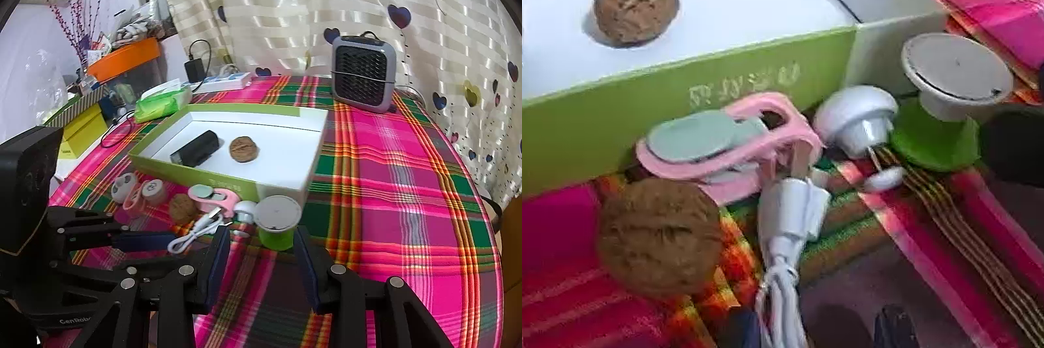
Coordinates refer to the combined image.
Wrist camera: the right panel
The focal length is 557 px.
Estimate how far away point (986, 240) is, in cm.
15.8
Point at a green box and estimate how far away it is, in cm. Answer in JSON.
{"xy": [545, 129], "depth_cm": 12.8}
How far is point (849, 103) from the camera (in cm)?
15.5
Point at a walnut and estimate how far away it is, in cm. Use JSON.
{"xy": [637, 2], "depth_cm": 17.4}
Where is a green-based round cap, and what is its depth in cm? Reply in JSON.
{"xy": [947, 101], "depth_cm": 14.7}
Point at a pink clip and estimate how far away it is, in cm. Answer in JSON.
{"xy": [726, 146], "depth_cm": 13.9}
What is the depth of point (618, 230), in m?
0.120
